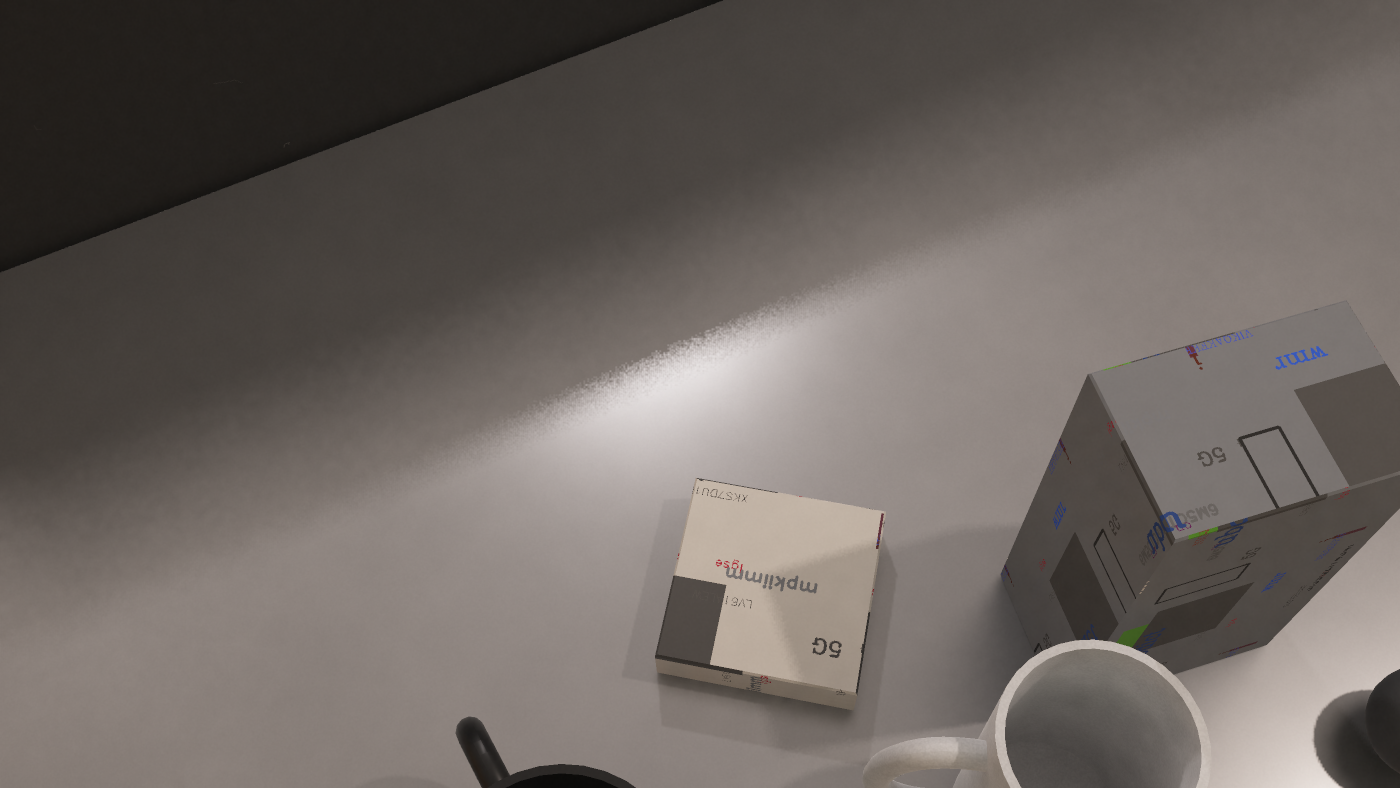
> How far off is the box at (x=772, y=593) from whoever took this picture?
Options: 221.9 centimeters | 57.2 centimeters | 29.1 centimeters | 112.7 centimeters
57.2 centimeters
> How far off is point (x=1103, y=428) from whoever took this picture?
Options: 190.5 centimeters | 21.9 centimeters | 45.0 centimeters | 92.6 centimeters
45.0 centimeters
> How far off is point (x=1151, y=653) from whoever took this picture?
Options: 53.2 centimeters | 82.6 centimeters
53.2 centimeters
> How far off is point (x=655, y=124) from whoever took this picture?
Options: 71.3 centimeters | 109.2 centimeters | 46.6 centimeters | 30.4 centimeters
71.3 centimeters
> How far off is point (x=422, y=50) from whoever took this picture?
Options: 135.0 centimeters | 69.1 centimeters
69.1 centimeters
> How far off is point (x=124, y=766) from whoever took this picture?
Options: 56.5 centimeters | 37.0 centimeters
56.5 centimeters
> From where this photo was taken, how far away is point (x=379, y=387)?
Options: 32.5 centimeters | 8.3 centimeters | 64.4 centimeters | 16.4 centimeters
64.4 centimeters
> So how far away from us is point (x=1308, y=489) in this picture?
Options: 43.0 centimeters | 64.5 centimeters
43.0 centimeters
